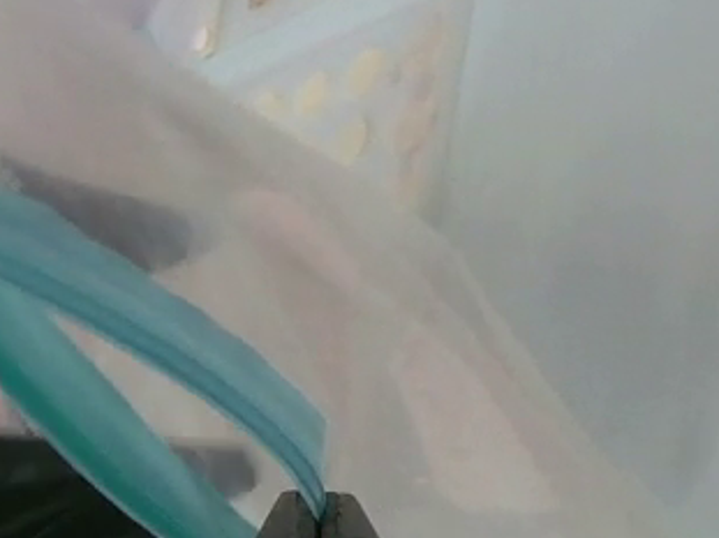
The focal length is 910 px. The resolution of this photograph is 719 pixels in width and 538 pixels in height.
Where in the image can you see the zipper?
[98,305]

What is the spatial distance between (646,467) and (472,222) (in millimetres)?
133

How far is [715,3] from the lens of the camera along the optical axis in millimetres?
343

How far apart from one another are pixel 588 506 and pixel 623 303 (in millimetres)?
74

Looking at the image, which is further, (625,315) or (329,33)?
(329,33)

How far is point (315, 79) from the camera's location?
50.5 centimetres

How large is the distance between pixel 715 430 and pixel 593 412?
4.5cm

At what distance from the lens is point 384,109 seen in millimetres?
456

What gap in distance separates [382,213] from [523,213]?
73 millimetres

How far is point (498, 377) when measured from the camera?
350 mm

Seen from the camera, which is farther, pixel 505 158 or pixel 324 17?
pixel 324 17

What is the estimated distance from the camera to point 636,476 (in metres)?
0.303

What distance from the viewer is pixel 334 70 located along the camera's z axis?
494 millimetres

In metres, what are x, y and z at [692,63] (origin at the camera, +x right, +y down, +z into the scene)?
(0.121, -0.074, 0.342)

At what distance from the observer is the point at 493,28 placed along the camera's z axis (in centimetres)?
42.1

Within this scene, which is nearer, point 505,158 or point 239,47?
point 505,158

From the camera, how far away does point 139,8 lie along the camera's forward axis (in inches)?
27.57

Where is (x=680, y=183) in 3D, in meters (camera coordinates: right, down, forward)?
(0.113, -0.030, 0.329)
